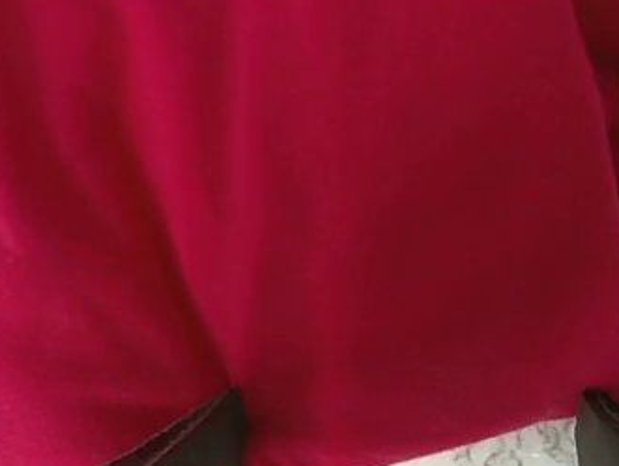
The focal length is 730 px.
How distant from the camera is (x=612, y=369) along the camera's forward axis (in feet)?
0.399

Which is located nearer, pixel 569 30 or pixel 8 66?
pixel 569 30

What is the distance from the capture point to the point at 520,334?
12.3 centimetres

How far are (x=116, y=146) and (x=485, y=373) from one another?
0.265ft

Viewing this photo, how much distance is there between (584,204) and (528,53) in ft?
0.083

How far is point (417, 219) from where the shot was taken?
0.123m

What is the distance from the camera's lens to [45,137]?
0.148 metres

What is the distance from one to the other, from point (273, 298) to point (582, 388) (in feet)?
0.193

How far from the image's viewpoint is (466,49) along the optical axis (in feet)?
0.377

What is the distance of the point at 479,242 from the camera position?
121 millimetres

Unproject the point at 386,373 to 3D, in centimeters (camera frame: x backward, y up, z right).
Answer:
(-13.2, -2.6, 1.4)

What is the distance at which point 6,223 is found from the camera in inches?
5.84

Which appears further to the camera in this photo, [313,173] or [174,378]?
[174,378]

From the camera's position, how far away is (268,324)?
0.455 ft

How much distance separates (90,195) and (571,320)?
92 millimetres

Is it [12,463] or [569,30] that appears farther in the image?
[12,463]

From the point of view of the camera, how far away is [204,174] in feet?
0.451

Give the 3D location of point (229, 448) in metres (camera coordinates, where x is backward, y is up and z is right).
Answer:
(-0.138, -0.041, -0.015)

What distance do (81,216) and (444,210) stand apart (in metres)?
0.070

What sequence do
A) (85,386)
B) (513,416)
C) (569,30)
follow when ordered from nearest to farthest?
(569,30) → (513,416) → (85,386)

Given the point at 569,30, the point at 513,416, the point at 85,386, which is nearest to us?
the point at 569,30

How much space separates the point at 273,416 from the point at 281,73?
0.065 meters

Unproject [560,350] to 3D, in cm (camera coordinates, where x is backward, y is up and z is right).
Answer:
(-12.2, -2.0, 4.4)
